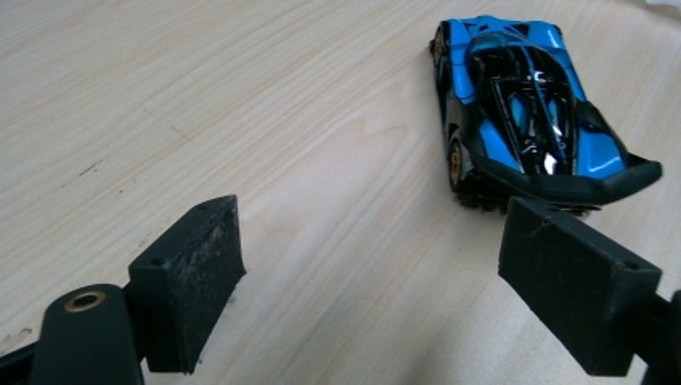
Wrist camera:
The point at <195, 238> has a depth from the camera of 7.4 cm.
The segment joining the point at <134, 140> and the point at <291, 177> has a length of 9.3 cm.
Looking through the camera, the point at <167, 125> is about 19.5 cm away.
